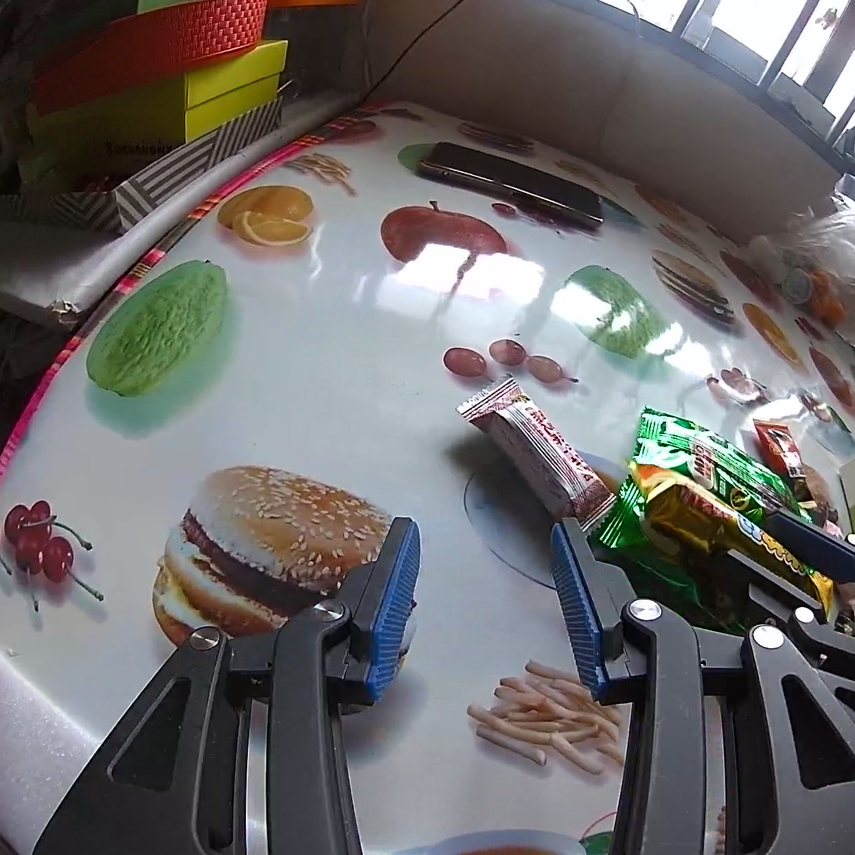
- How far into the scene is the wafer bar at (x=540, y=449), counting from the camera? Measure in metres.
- About 0.162 metres.
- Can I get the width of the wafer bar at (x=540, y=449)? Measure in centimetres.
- About 2.3 centimetres.
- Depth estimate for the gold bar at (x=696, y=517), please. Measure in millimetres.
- About 147 millimetres.
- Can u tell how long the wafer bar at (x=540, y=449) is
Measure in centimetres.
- About 7.2 centimetres.
